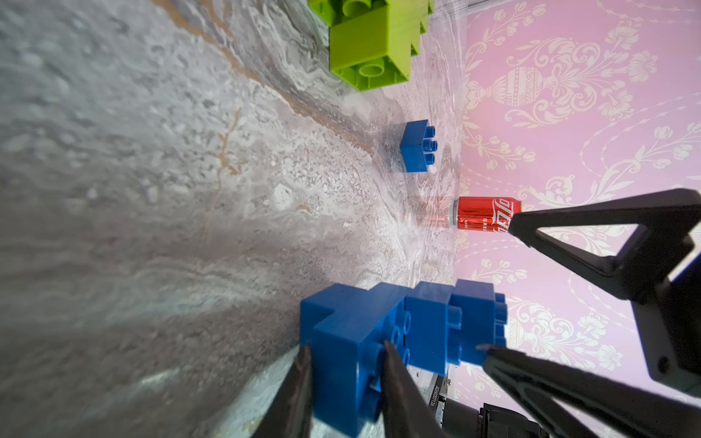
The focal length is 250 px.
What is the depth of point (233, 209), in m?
0.082
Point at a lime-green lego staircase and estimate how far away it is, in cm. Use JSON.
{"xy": [376, 31], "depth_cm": 10.8}
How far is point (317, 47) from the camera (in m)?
0.114
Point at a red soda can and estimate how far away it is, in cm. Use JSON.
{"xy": [478, 213], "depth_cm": 48.2}
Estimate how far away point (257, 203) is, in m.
0.090
